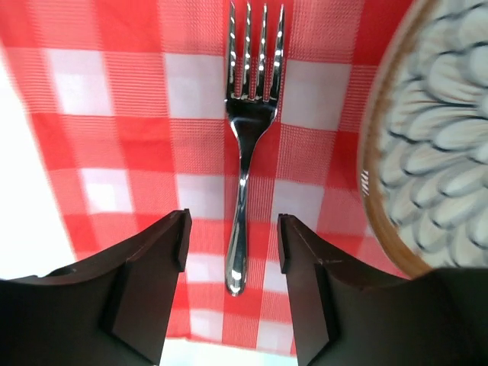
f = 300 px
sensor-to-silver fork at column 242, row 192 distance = 0.17 meters.
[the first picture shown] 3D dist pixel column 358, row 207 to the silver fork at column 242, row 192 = 0.07 meters.
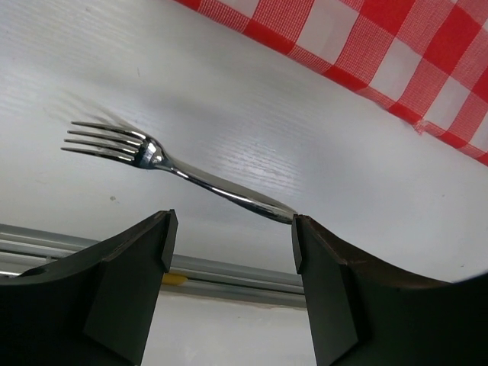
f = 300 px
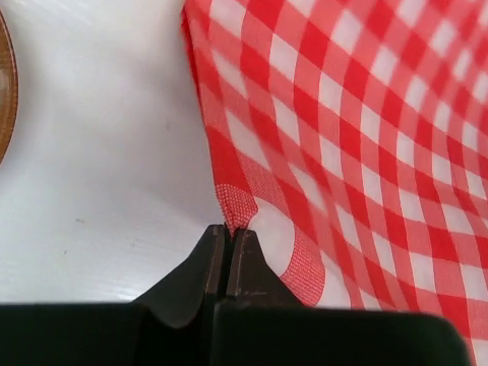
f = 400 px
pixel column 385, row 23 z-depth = 0.35 meters.
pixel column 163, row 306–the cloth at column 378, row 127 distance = 0.34 meters.
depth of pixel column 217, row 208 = 0.33 meters.
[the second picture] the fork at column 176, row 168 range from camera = 0.22 meters.
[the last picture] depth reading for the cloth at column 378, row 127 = 0.37 meters.
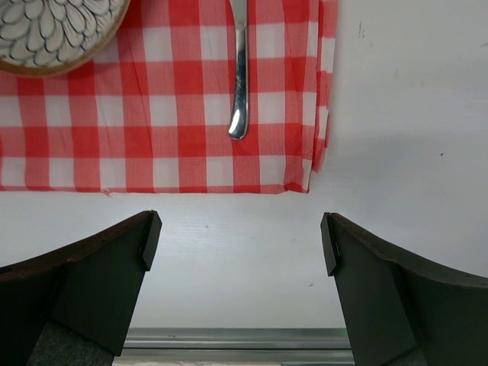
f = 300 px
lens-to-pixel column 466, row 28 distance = 0.28 meters.
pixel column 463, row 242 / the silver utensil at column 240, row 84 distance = 0.30 meters.
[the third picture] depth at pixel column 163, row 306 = 0.08 meters.
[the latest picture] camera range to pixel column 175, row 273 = 0.36 meters.
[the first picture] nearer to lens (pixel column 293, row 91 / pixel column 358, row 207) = Pixel column 293, row 91.
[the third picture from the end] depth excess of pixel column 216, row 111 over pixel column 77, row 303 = 0.14 meters.
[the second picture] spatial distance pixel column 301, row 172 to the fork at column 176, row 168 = 0.10 meters.
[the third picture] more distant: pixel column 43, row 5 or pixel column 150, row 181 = Pixel column 150, row 181.
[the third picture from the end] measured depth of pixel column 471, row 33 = 0.20 meters.
